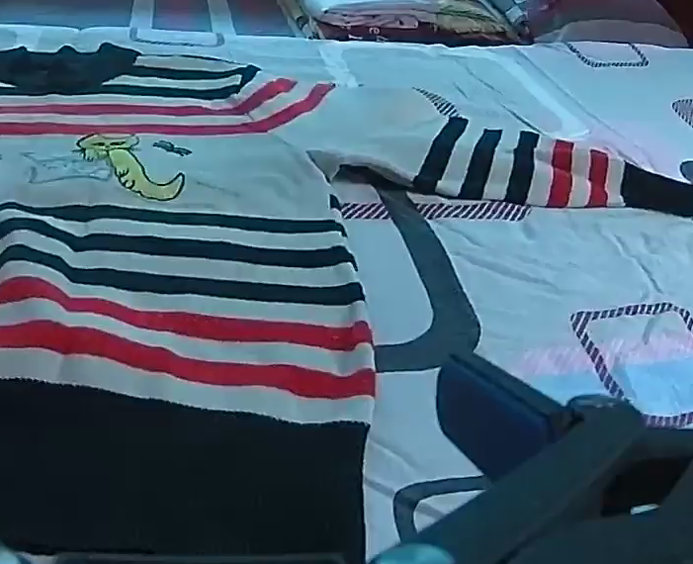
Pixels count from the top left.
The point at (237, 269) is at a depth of 44.7 centimeters.
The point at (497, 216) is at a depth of 56.9 centimeters.
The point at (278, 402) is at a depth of 36.8 centimeters.
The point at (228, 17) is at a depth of 179.9 centimeters.
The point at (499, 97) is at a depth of 76.9 centimeters.
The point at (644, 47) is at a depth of 95.9 centimeters.
